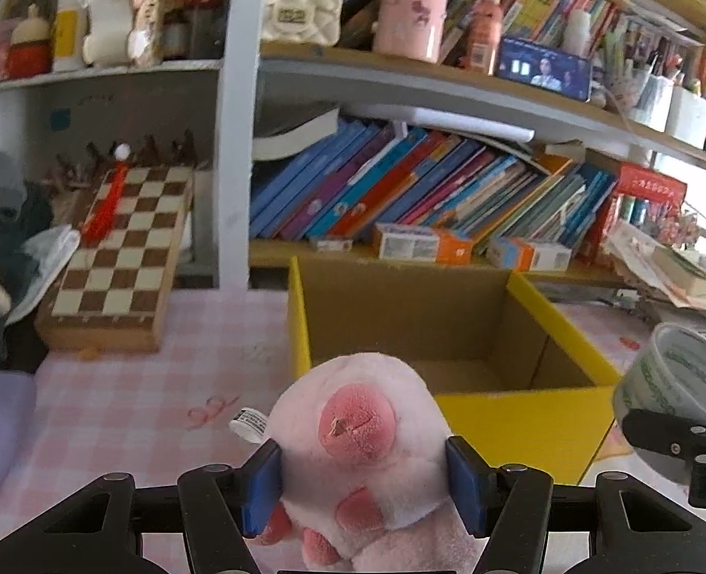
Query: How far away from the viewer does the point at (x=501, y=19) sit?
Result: around 54.8 centimeters
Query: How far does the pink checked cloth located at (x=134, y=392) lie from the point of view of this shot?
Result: around 40.0 centimeters
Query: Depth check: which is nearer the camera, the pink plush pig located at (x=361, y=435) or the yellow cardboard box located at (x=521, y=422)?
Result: the pink plush pig
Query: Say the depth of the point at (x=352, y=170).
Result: around 66.7 centimeters
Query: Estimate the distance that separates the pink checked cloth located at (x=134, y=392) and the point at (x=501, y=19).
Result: around 65.3 centimeters
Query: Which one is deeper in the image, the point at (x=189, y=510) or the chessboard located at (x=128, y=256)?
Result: the chessboard located at (x=128, y=256)
